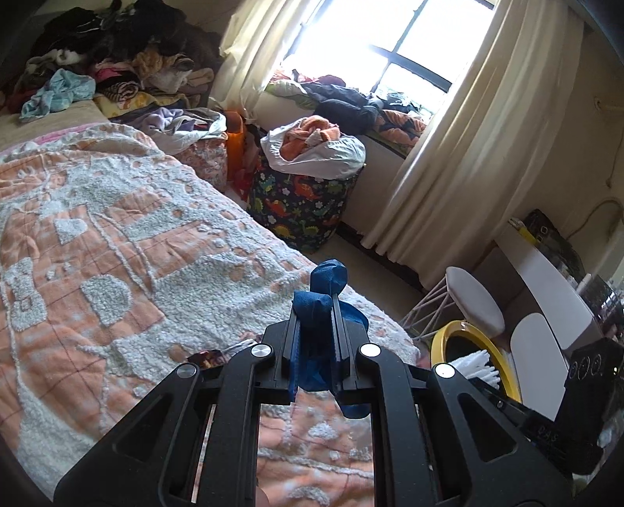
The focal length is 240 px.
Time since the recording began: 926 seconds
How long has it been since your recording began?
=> 926 seconds
Say how far the white stool at (473, 300) is from the crumpled blue shoe cover at (319, 302). [mm] Number only.
=> 854
hey which is further back, point (274, 66) or the white stool at (473, 300)
=> point (274, 66)
Quick one: depth of point (231, 315)? [mm] Number only.
=> 224
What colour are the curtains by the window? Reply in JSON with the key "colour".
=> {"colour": "cream"}
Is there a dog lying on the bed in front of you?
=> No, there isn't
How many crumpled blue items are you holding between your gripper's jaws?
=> Just one
